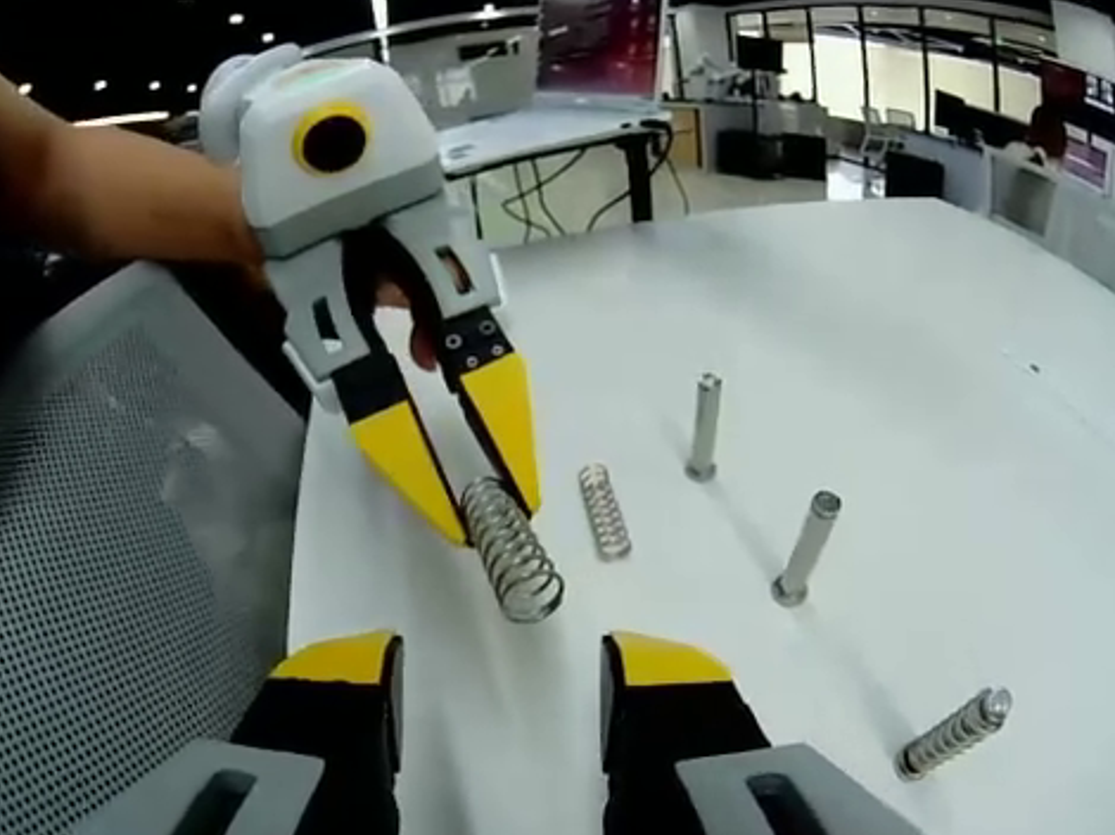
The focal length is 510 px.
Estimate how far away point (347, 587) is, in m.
0.23
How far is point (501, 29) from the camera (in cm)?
436.7
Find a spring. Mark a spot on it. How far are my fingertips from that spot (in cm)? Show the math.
Where the fingertips would meet: pixel (499, 650), depth ≈ 12.5 cm
Spring: pixel (520, 570), depth ≈ 12.5 cm
Forward = object depth − fingertip depth = 12.5 − 12.5 = 0.0 cm
Right of the fingertips ≈ 0.5 cm
Down from the fingertips ≈ -2.3 cm
Straight-line distance = √(forward² + right² + down²) = √(0.0² + 0.5² + (-2.3)²) = 2.4 cm
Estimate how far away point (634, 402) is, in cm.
30.9
